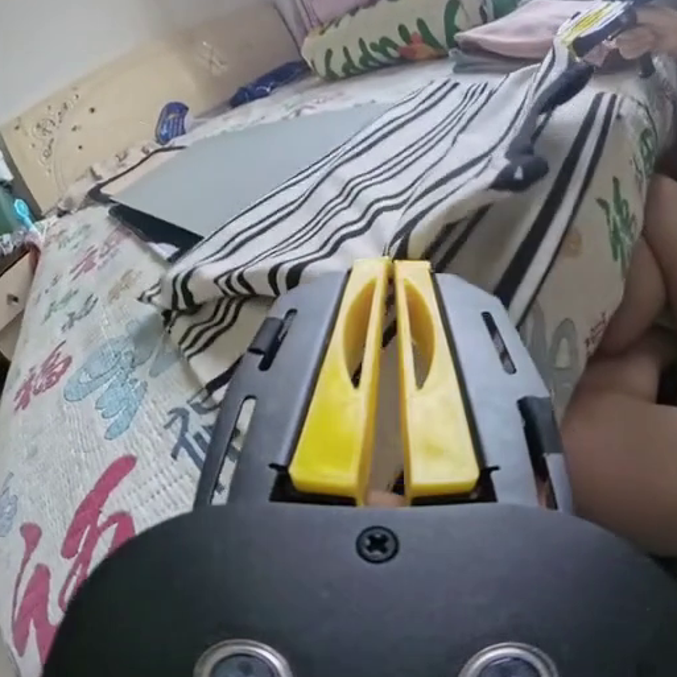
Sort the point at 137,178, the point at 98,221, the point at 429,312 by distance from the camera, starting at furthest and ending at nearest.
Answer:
1. the point at 137,178
2. the point at 98,221
3. the point at 429,312

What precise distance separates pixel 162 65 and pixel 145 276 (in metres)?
2.194

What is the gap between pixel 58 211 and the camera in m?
1.525

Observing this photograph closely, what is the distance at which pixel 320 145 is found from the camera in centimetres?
57.6

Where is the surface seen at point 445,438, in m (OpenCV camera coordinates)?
(0.021, 0.021, 0.072)

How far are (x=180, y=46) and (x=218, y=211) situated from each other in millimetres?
2223

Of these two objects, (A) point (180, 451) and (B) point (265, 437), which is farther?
(A) point (180, 451)

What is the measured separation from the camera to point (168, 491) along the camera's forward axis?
0.234 m

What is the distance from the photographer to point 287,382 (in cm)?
8.5

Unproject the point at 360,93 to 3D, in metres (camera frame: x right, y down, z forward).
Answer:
(0.049, -0.691, 0.896)

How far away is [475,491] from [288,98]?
5.553 ft

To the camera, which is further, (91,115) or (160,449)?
(91,115)

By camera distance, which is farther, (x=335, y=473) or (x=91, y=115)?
(x=91, y=115)

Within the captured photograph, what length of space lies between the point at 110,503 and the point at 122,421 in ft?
0.267

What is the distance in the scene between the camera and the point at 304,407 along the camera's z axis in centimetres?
8.1

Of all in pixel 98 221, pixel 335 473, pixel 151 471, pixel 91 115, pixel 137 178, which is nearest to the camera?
pixel 335 473

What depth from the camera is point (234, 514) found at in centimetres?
5.9

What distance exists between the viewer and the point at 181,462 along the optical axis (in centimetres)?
24.9

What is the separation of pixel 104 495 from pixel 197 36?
268.5 centimetres

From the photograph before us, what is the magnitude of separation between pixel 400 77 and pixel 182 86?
173.2cm

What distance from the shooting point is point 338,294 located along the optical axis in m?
0.105

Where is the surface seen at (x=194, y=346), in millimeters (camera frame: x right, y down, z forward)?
(-133, 11, 336)

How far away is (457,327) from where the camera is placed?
92 mm
